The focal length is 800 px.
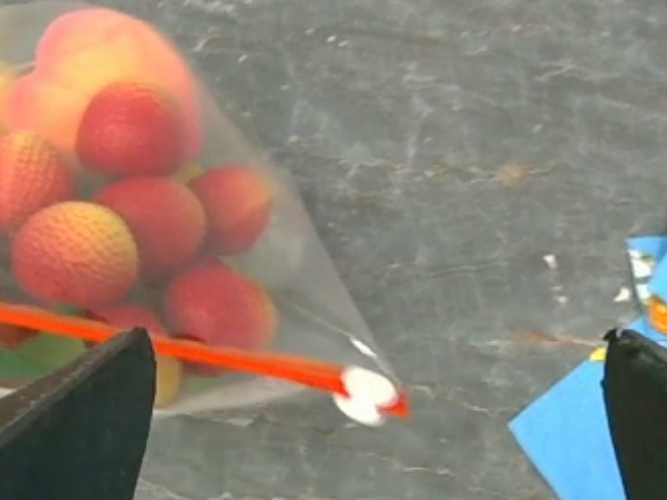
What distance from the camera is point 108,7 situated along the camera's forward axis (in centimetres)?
46.4

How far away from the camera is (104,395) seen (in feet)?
0.41

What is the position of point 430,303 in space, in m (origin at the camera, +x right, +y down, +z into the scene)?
(0.053, 0.029, 0.431)

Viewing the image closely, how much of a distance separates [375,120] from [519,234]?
0.351 feet

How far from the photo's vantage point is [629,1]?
20.60 inches

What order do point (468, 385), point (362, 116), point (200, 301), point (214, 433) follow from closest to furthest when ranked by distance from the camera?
1. point (200, 301)
2. point (214, 433)
3. point (468, 385)
4. point (362, 116)

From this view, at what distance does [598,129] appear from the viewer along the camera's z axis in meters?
0.48

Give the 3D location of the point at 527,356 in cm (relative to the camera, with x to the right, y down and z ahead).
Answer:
(10.6, 5.8, 42.8)

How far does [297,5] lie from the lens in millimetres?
484

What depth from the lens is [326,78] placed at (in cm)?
46.9

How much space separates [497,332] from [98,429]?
33.3 cm

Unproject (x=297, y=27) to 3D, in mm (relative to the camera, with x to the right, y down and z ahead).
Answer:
(-21, -134, 479)

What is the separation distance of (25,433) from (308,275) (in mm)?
329

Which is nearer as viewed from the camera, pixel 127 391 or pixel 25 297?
pixel 127 391

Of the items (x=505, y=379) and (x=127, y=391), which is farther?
(x=505, y=379)

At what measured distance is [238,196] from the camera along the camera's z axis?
322mm

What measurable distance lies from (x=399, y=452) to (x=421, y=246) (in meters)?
0.11

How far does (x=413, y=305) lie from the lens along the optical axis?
0.43 metres

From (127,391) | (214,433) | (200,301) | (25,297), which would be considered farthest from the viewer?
(214,433)

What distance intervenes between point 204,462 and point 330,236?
0.13 metres

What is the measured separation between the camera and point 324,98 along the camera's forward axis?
0.46 meters

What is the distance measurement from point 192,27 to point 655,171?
29.4 cm

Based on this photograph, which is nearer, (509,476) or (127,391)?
(127,391)
